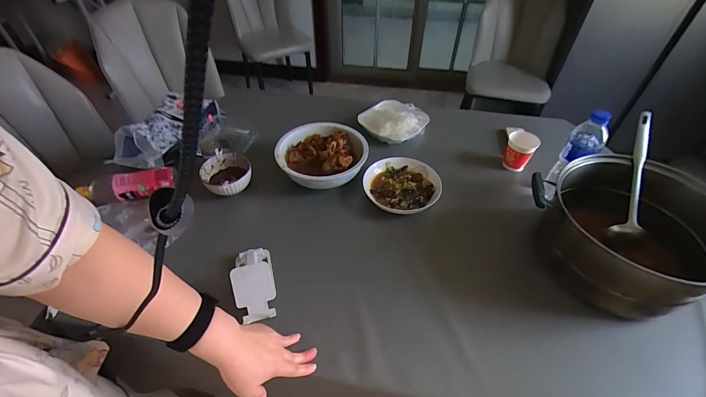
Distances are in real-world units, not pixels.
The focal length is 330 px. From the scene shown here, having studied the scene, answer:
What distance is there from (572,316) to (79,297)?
73.1 centimetres

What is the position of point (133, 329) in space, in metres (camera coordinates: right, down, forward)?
(-0.243, 0.146, 0.368)

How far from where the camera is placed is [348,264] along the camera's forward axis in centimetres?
74.8

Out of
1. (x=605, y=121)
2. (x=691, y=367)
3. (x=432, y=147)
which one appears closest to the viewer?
(x=691, y=367)

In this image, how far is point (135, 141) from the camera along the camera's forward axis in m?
0.792

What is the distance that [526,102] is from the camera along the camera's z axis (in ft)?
5.668

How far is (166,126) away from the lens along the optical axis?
33.64 inches

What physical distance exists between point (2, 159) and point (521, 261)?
75.4cm

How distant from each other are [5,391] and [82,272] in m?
0.122

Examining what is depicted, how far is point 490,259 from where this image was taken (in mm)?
693

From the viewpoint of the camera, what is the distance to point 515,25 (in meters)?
2.004

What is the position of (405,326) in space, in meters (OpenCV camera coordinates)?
(0.107, 0.262, 0.680)

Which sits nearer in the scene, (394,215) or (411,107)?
(394,215)

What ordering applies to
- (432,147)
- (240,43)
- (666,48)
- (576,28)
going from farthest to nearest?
1. (240,43)
2. (576,28)
3. (666,48)
4. (432,147)

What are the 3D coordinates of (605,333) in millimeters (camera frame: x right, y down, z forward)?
(436, 234, 573)

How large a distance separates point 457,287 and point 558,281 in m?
0.186

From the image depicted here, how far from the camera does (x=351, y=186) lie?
79.6 cm

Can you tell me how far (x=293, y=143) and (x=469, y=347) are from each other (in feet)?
1.998

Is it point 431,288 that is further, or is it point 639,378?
point 431,288

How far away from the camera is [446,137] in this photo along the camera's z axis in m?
1.007

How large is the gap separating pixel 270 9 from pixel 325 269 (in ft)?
7.254

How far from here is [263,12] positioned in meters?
2.354
